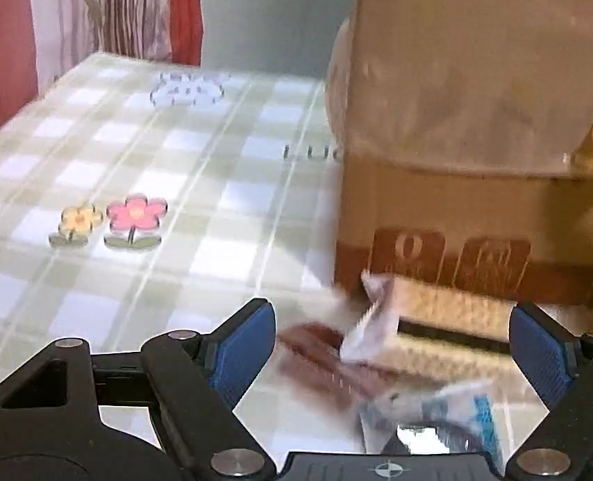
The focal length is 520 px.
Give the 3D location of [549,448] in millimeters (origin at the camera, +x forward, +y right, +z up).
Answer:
(61, 33, -29)

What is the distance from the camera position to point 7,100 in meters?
0.457

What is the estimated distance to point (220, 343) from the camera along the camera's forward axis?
0.352 feet

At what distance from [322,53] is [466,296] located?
1.237m

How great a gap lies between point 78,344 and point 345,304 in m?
0.194

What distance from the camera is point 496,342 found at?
228mm

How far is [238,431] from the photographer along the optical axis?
72 mm

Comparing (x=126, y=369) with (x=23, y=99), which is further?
(x=23, y=99)

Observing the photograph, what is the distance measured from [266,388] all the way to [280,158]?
194 mm

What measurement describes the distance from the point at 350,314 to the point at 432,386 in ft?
0.210

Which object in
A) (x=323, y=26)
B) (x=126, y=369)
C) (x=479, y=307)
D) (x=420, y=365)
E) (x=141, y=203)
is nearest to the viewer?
(x=126, y=369)

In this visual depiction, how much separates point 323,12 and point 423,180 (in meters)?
1.205

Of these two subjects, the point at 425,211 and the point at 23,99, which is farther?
the point at 23,99

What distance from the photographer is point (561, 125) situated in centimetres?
19.3

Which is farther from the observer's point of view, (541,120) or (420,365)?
(420,365)

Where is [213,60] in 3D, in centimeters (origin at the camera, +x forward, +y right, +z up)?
(118.6, -20.9, 42.1)

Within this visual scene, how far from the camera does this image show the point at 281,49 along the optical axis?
127.8 centimetres

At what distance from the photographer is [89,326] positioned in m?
0.261

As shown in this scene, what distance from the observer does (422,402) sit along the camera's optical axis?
21.0 centimetres

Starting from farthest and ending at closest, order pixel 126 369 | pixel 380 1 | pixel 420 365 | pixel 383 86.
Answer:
pixel 420 365
pixel 383 86
pixel 380 1
pixel 126 369

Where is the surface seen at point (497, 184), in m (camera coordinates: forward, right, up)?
(0.218, 0.089, 0.024)

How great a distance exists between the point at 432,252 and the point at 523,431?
0.323ft

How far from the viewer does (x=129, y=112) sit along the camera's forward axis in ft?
1.427
